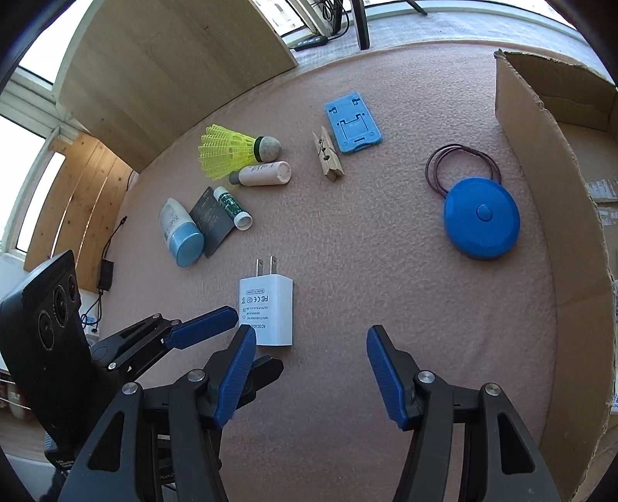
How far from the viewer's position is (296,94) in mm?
243

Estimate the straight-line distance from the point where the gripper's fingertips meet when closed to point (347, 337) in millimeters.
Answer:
26

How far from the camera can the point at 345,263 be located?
15.6cm

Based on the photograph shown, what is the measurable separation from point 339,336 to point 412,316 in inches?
1.84

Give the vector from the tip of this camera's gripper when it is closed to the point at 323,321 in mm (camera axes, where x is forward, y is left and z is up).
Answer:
(23, -7, 2)

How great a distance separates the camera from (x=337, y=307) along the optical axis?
15.0cm

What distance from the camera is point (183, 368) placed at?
0.211 metres

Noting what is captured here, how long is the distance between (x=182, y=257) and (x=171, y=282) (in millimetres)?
62

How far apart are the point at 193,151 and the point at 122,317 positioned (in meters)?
0.325

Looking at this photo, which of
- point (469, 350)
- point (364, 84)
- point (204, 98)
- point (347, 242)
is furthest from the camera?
point (204, 98)

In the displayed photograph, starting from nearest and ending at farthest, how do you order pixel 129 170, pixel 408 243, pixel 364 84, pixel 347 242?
pixel 408 243 < pixel 347 242 < pixel 364 84 < pixel 129 170

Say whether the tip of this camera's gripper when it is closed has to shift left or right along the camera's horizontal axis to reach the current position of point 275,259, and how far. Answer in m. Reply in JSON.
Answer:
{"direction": "left", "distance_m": 0.028}

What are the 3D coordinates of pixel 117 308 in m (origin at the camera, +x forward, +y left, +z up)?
(0.357, 0.384, -0.081)

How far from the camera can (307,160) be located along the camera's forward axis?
198mm

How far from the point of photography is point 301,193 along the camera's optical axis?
190 mm

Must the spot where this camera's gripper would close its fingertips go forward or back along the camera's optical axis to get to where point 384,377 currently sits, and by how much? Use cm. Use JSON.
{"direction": "back", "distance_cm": 4.4}

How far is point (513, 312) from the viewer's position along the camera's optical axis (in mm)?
96

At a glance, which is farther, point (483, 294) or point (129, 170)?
point (129, 170)

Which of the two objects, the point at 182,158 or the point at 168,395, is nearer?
the point at 168,395

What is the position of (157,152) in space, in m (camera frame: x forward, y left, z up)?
(0.459, 0.385, 0.292)

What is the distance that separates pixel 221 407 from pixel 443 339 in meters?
0.114

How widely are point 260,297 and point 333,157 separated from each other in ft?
0.384

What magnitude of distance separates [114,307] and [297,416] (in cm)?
46.1

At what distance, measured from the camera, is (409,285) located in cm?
13.1

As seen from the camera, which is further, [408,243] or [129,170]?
[129,170]

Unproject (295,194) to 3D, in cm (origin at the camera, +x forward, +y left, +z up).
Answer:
(19.3, 1.2, 6.2)

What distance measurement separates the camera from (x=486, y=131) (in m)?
0.122
